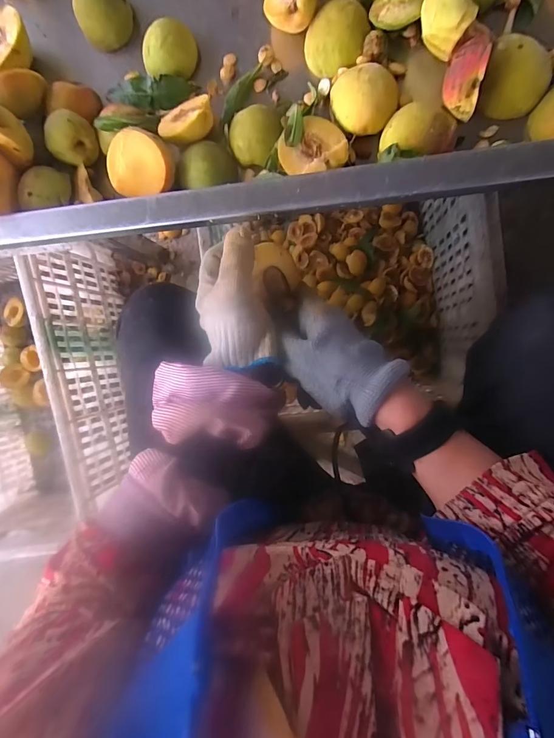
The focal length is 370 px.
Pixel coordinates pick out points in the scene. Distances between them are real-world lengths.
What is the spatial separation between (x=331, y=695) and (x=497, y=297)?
40.9cm

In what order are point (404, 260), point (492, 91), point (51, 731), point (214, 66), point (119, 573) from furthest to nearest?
point (404, 260) → point (214, 66) → point (492, 91) → point (119, 573) → point (51, 731)

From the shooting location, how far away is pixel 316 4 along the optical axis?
30.7cm

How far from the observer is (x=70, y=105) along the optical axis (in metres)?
0.345

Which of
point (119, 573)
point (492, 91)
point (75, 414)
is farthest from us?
point (75, 414)

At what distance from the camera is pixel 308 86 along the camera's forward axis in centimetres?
33.3

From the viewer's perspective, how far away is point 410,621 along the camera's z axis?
0.581 ft

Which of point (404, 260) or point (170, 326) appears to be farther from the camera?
point (404, 260)

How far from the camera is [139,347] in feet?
1.082

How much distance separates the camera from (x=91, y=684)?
17.7 cm

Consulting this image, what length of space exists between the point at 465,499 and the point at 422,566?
0.058 metres

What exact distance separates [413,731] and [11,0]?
2.090 ft

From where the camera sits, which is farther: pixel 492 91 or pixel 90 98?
pixel 90 98

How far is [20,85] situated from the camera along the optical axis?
0.336m

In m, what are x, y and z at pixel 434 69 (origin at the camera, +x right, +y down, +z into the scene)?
(0.138, -0.264, 0.330)

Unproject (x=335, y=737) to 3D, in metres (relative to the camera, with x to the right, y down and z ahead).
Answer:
(0.022, 0.142, 0.144)

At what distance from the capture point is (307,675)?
0.159 m

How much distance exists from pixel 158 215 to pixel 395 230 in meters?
0.482

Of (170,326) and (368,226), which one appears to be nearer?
(170,326)

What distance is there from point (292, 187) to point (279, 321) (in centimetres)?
10.5

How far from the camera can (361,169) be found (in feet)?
0.934

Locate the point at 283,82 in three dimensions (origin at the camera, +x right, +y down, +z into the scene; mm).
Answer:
(6, -258, 337)

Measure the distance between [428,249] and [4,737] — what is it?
69.3 centimetres
